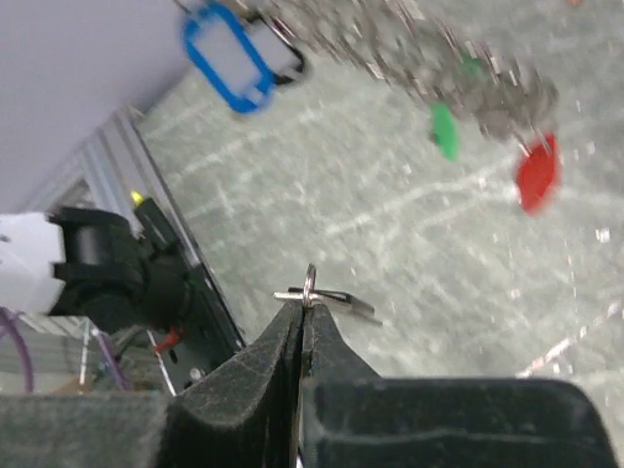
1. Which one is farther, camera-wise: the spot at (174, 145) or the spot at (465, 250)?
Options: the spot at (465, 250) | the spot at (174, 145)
the spot at (174, 145)
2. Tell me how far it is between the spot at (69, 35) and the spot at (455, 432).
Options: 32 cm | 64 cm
64 cm
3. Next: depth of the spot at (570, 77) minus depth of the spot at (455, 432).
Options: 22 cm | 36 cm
36 cm
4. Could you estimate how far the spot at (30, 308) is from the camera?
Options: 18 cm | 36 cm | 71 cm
36 cm
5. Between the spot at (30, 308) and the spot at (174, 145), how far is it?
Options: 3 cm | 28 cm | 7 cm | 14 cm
28 cm
